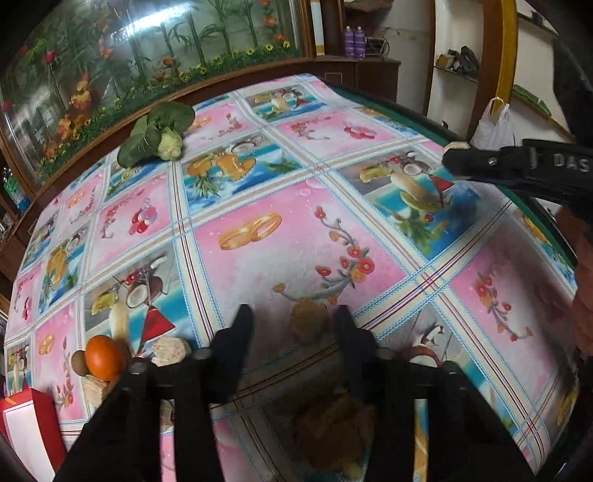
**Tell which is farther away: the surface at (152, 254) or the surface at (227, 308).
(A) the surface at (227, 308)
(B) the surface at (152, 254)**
B

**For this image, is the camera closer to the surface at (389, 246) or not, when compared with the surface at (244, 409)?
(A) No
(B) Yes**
A

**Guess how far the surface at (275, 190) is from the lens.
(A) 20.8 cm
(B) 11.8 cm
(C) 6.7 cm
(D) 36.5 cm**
A

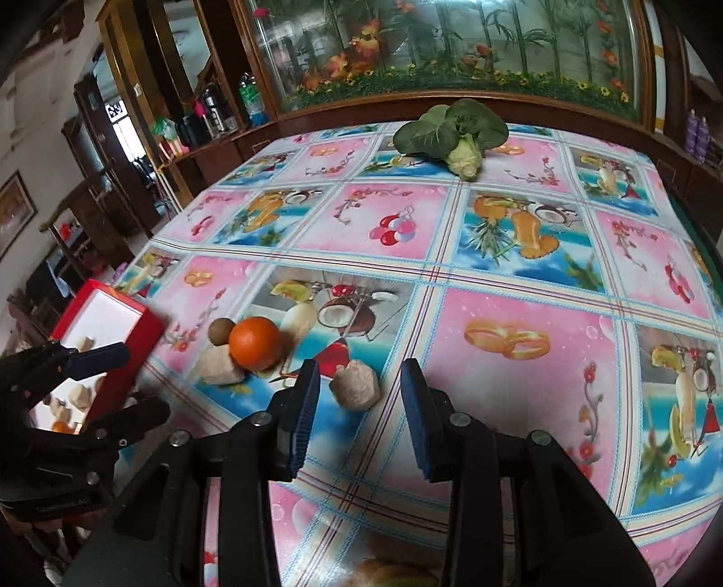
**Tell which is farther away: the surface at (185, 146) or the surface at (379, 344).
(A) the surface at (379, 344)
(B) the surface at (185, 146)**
B

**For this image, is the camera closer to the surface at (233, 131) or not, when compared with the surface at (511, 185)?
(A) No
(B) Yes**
A

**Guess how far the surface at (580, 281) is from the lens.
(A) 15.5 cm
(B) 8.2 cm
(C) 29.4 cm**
A

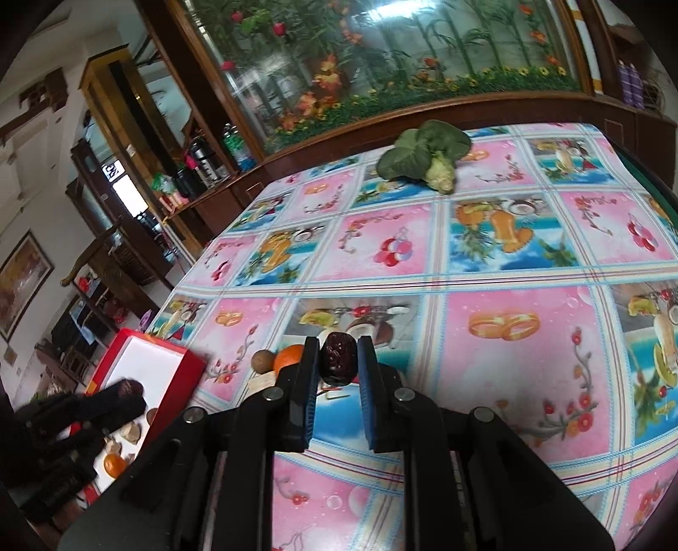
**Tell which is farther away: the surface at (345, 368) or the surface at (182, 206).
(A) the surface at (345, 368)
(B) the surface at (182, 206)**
B

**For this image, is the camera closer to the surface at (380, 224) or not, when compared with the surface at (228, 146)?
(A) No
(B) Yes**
B

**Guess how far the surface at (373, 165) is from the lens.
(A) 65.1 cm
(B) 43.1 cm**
B

